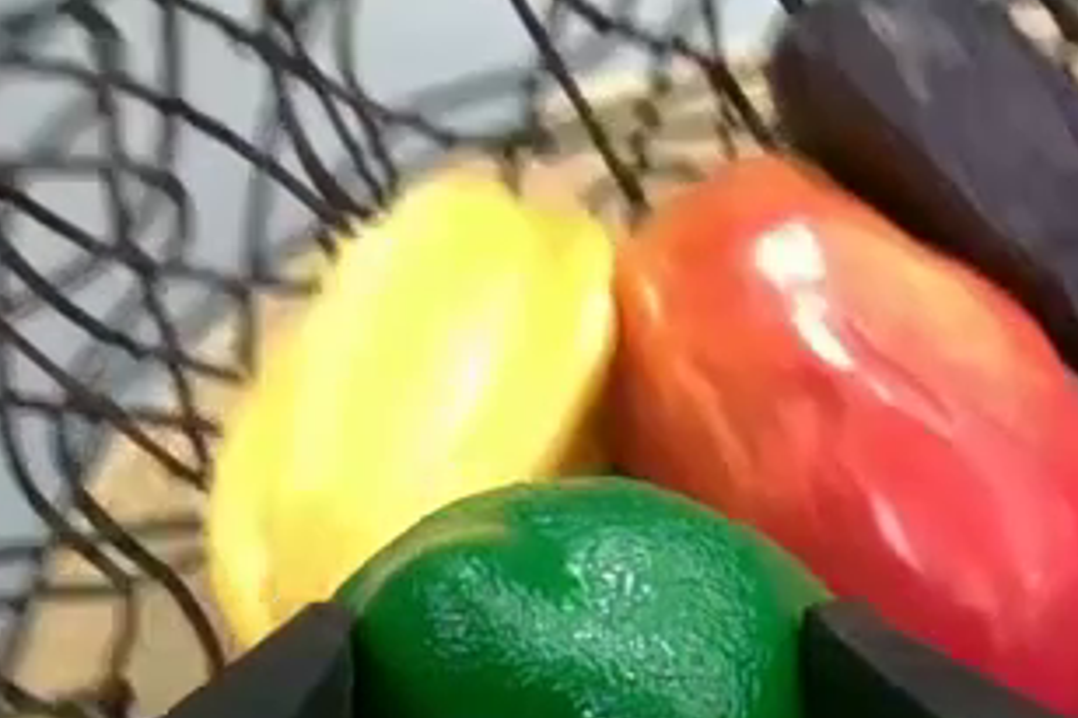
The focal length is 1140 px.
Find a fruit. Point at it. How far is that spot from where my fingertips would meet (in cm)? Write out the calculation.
Where the fingertips would meet: at (605, 660), depth ≈ 10.9 cm
Fruit: at (428, 387), depth ≈ 17.6 cm
Ahead = object depth - fingertip depth = 17.6 - 10.9 = 6.7 cm
Right of the fingertips ≈ -2.1 cm
Down from the fingertips ≈ -3.1 cm
Distance = √(ahead² + right² + down²) = √(6.7² + (-2.1)² + (-3.1)²) = 7.7 cm
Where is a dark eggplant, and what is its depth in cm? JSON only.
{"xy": [943, 120], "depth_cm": 17.3}
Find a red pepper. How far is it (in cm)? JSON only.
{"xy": [848, 401], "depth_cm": 15.4}
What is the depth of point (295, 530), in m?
0.167
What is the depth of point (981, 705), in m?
0.080
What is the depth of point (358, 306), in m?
0.184
